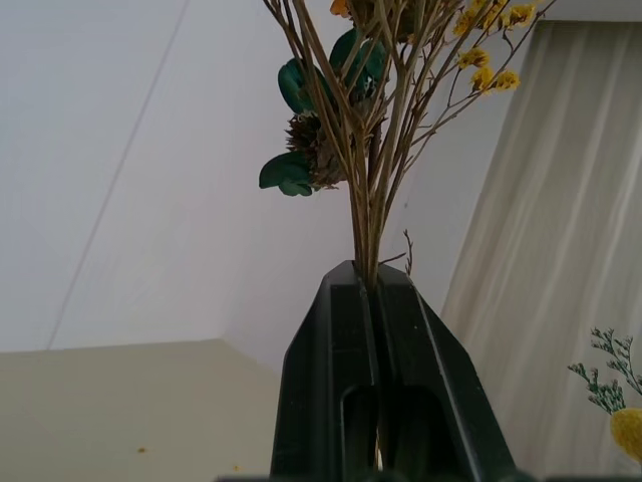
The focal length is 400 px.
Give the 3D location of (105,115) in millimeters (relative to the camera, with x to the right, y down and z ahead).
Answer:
(-273, -162, 492)

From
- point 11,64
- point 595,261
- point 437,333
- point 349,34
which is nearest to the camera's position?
point 437,333

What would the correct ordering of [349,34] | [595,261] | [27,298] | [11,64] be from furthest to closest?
1. [595,261]
2. [27,298]
3. [11,64]
4. [349,34]

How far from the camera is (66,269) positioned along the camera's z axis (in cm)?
51.2

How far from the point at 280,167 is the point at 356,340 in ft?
0.20

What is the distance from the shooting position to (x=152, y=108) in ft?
1.79

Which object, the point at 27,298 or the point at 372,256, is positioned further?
the point at 27,298

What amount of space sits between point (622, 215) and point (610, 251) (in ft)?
0.38

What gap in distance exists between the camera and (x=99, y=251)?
547 millimetres

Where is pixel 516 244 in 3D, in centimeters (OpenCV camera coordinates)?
(66.7, 0.1, 136.4)

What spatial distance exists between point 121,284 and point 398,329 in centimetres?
61.9

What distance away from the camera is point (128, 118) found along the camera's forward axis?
1.709 feet

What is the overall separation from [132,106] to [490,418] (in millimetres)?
576

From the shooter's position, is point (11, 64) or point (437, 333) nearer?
point (437, 333)

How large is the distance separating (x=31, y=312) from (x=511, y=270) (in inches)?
52.70

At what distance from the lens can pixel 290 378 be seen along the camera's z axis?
0.07 metres

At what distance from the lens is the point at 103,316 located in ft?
1.93

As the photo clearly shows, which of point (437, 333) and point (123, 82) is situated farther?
point (123, 82)

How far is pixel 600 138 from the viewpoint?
4.130ft

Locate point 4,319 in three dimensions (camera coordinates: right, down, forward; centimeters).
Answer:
(-38.0, 9.0, 46.5)

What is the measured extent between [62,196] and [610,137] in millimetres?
1477

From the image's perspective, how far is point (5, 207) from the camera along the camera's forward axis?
1.400 feet

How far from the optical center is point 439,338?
0.223 ft
